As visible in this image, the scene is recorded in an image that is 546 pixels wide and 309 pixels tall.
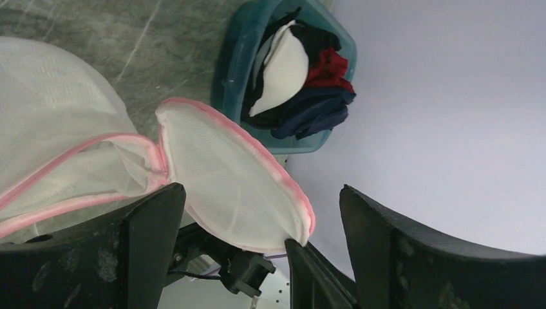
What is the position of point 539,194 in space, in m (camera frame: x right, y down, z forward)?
(0.468, 0.067, 0.483)

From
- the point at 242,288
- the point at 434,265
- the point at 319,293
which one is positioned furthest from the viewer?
the point at 242,288

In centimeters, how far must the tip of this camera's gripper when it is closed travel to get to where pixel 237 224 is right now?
11.3

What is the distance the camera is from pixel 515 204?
502mm

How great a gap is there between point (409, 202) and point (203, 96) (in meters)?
0.48

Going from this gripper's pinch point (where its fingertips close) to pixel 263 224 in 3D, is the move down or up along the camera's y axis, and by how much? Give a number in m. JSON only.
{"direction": "down", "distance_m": 0.040}

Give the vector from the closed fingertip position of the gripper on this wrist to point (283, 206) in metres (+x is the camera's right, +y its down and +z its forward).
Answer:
(0.014, 0.017, 0.044)

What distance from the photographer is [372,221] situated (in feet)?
0.33

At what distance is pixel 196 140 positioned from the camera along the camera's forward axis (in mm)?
202

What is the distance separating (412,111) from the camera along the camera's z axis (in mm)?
583

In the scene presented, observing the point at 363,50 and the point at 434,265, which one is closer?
the point at 434,265

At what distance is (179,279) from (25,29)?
47.7 cm

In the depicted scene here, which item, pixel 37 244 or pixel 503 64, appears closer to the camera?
pixel 37 244

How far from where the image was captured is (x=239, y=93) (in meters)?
0.36

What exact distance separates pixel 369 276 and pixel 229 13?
40.1cm

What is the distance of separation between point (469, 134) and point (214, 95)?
0.48m

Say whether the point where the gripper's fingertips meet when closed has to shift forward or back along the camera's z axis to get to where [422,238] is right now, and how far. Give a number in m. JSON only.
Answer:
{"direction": "back", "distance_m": 0.072}

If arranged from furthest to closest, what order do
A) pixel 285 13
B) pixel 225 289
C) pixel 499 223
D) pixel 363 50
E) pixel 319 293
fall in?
pixel 225 289
pixel 363 50
pixel 499 223
pixel 285 13
pixel 319 293

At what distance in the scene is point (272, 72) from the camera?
39.2 centimetres

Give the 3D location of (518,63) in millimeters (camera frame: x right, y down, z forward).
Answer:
(429, -162, 479)

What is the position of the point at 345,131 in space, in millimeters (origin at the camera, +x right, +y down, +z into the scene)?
(177, -60, 672)

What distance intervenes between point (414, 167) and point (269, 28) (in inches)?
16.87

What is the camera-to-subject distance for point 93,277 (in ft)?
0.24

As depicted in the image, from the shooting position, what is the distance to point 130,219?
93 mm

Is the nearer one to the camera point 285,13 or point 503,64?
point 285,13

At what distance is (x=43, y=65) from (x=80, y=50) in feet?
0.21

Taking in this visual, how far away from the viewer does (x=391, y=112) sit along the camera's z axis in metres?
0.61
